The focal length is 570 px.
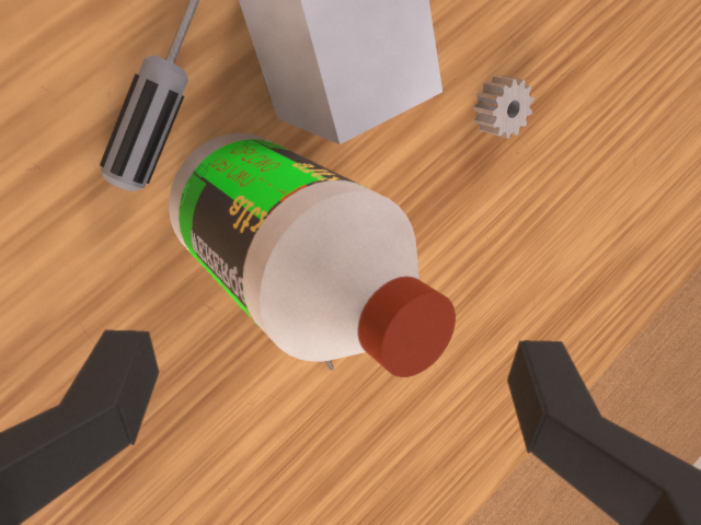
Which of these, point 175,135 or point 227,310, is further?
point 227,310

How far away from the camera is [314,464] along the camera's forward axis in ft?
1.307

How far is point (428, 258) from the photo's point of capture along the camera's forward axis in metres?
0.383

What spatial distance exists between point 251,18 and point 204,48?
0.025 meters

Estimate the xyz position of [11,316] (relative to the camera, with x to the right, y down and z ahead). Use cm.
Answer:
(-14.8, 2.4, 25.0)

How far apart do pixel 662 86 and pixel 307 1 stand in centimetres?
36.7

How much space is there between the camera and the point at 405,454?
1.492 ft

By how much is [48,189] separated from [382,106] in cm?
14.5

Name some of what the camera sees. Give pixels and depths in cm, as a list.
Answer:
- screwdriver (147,115): 23.1 cm
- gear (503,106): 34.4 cm
- bottle (309,255): 18.8 cm
- cube (344,60): 22.7 cm

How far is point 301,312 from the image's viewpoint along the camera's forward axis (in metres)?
0.191

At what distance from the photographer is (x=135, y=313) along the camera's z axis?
0.922 ft

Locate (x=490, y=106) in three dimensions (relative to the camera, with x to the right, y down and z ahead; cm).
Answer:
(8.5, -9.5, 34.6)

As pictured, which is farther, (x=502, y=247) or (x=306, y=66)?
(x=502, y=247)

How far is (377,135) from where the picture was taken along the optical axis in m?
0.321

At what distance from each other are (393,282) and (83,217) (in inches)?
5.93

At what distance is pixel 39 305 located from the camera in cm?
25.4

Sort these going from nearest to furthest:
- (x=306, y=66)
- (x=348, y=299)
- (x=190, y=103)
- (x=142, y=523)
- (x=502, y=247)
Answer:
(x=348, y=299)
(x=306, y=66)
(x=190, y=103)
(x=142, y=523)
(x=502, y=247)

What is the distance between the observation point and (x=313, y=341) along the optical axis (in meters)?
0.198
